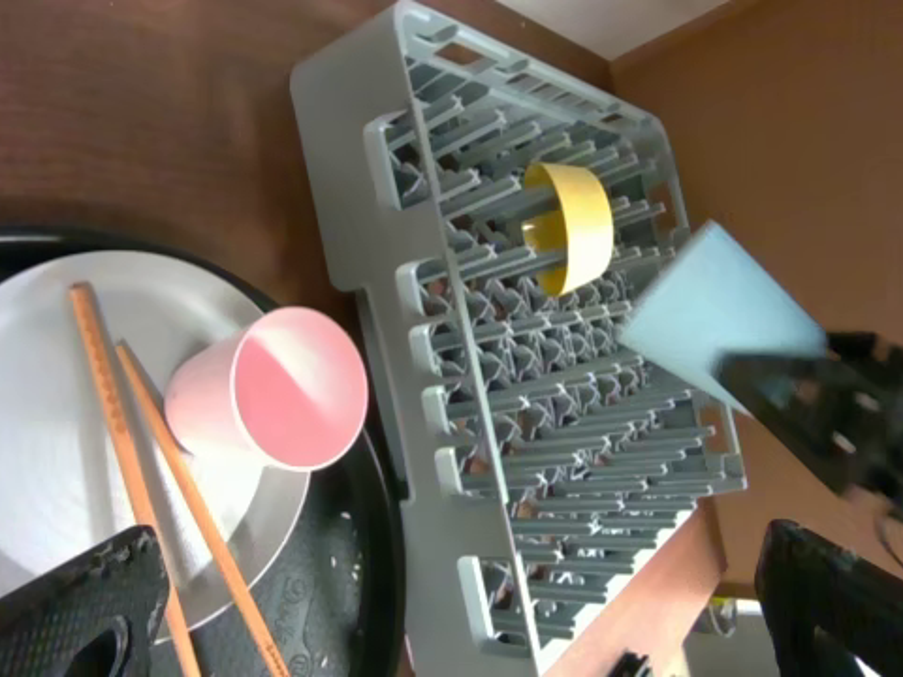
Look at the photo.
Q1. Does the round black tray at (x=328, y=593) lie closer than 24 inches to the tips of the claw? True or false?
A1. true

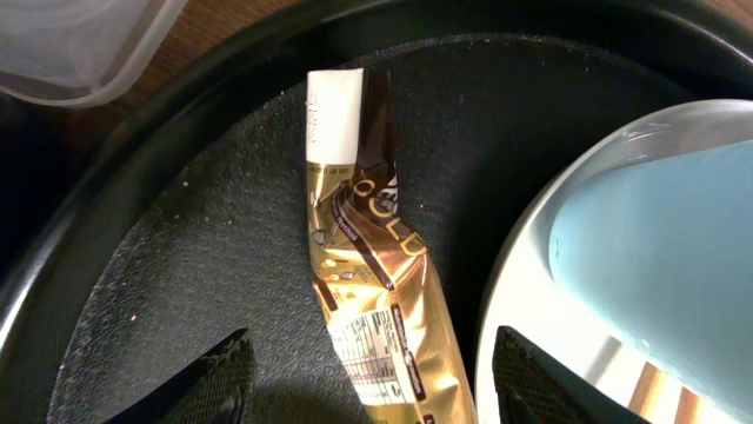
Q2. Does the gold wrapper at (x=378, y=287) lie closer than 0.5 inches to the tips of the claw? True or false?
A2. false

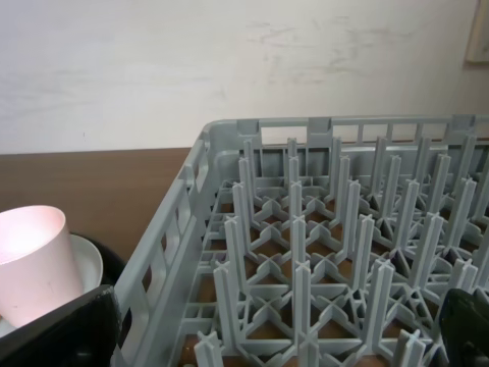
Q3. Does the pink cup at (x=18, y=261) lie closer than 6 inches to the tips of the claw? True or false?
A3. false

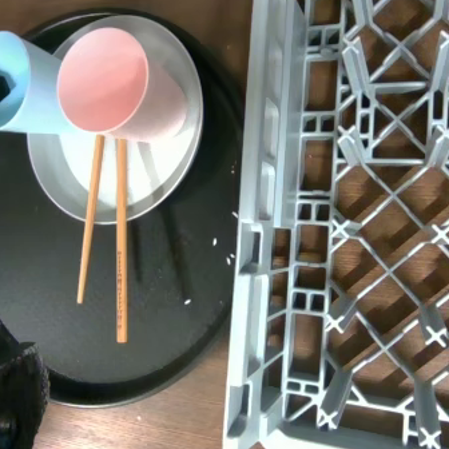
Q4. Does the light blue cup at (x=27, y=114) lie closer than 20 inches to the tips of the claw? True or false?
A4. true

